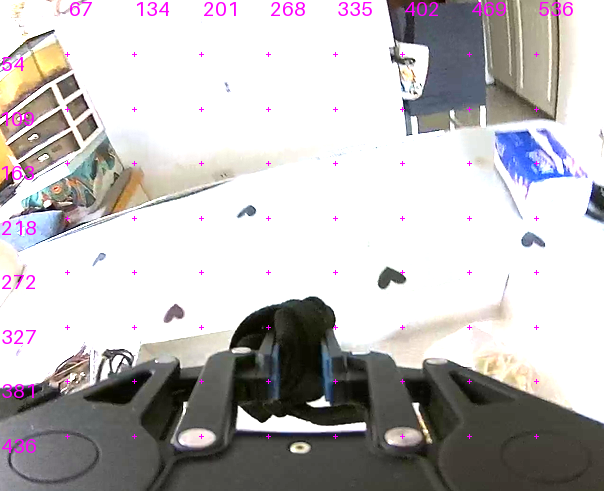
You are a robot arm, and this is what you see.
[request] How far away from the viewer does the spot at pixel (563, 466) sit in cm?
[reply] 3.8
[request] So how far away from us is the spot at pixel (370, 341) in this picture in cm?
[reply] 27.7
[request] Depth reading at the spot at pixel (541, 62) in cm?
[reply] 151.5
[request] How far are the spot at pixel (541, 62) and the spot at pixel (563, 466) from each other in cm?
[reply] 231.0
